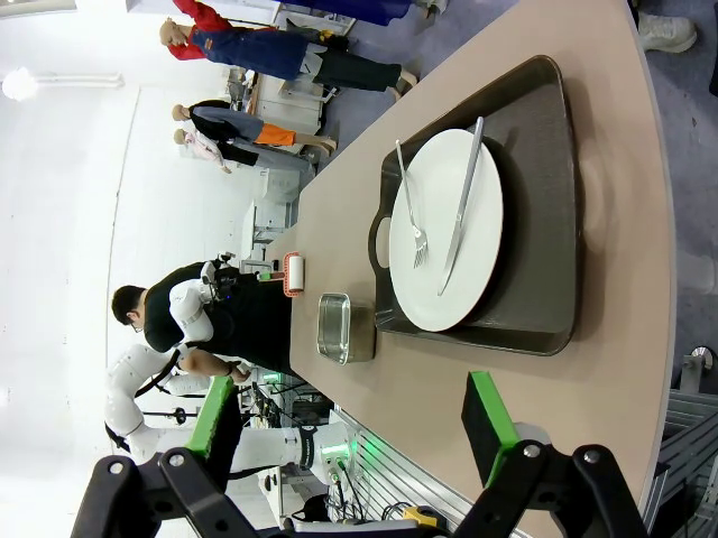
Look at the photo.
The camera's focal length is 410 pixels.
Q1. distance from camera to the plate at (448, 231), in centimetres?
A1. 50.6 centimetres.

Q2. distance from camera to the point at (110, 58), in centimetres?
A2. 421.0 centimetres.

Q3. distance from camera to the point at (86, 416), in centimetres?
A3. 438.5 centimetres.

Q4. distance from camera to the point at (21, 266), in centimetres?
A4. 414.3 centimetres.

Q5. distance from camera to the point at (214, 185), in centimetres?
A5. 540.6 centimetres.

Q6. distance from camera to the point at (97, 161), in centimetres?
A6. 466.4 centimetres.

